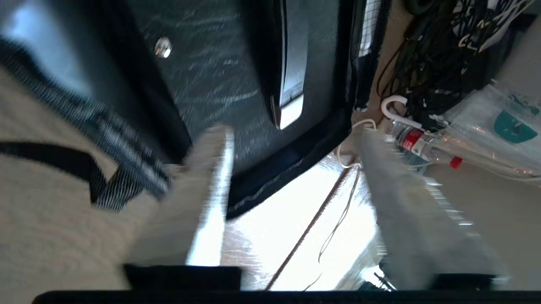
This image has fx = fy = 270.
camera-to-spot at pixel (242, 83) distance:
6.9 inches
the spot at pixel (243, 200) depth value:
8.8 inches
the spot at pixel (39, 289) range from camera:
12.5 inches
estimated depth of the spot at pixel (240, 77):
6.8 inches
the spot at pixel (240, 54) camera depth:
6.4 inches
true distance the spot at pixel (240, 54) to the spot at pixel (240, 77):
0.6 inches
the spot at pixel (243, 200)–the spot at pixel (39, 289) distance:
11.5 inches
range delta the spot at pixel (121, 242) minus the spot at pixel (252, 78):
7.3 inches
